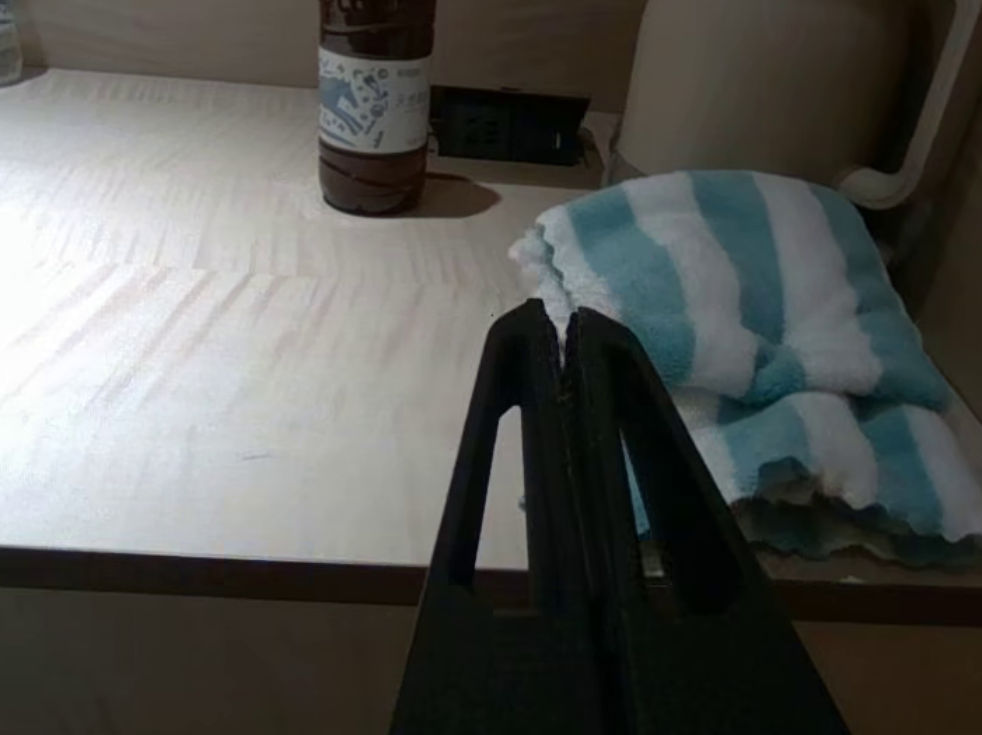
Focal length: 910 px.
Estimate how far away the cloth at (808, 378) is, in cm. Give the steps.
True size ≈ 21.7 cm
Edge pixels: (627, 182), (976, 561)
Apparent size = √((976 - 627)² + (561 - 182)²) = 515 px
Depth = focal length · true size / apparent size = 910 · 21.7 / 515 = 38.3 cm
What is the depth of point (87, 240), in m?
0.477
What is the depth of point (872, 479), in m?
0.311
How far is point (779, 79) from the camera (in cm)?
43.4
